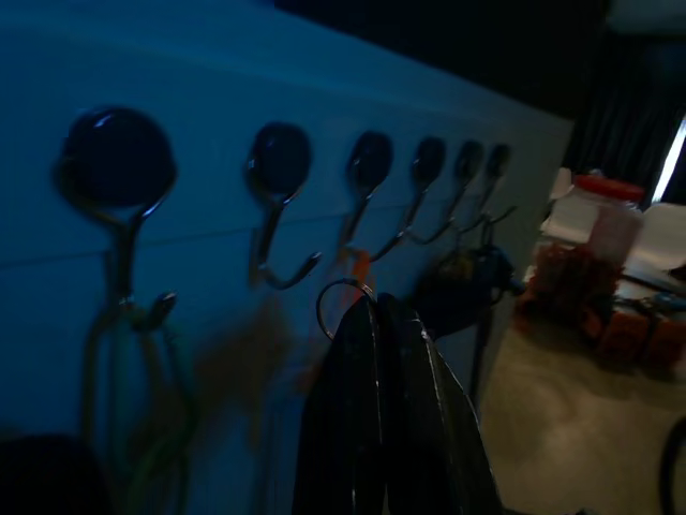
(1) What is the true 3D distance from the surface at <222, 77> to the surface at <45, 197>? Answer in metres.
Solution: 0.045
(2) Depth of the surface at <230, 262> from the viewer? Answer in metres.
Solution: 0.116
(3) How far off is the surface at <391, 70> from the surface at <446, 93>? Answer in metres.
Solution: 0.043
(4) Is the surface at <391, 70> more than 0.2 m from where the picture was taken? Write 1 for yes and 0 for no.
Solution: 0
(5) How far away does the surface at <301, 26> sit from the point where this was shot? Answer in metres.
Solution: 0.110
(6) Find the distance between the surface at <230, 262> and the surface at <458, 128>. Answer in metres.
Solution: 0.129
